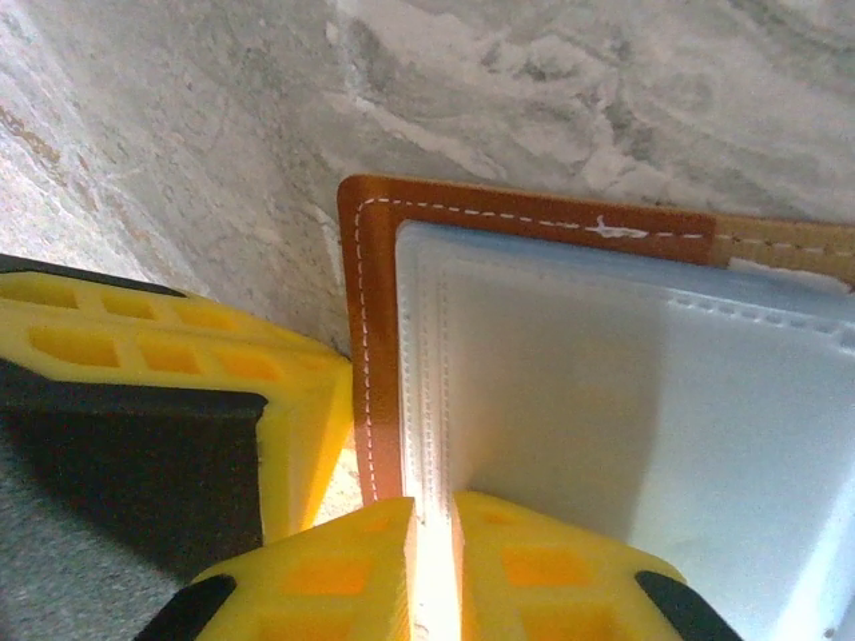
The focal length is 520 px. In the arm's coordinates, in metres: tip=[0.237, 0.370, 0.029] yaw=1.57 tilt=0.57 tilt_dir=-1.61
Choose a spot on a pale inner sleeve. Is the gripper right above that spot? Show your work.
Pale inner sleeve: pixel (641, 401)
Where the gripper would land: (452, 498)
Offset right in the picture ≈ 0.030 m
Offset up in the picture ≈ 0.031 m
Picture right, in the arm's axes = (cos(yaw), sin(yaw)) = (cos(1.57), sin(1.57)) = (0.001, 1.000)
Picture up, in the arm's axes = (-sin(yaw), cos(yaw)) = (-1.000, 0.001)
Move = offset right × picture right + offset up × picture up = 0.030 × (0.001, 1.000) + 0.031 × (-1.000, 0.001) = (-0.031, 0.030) m
Target = tip + move = (0.237, 0.370) + (-0.031, 0.030) = (0.206, 0.400) m
Distance to move = √((-0.031)² + 0.030²) = 0.043 m
Lined up (within 0.02 m)? 0.043 ≥ 0.02, so no
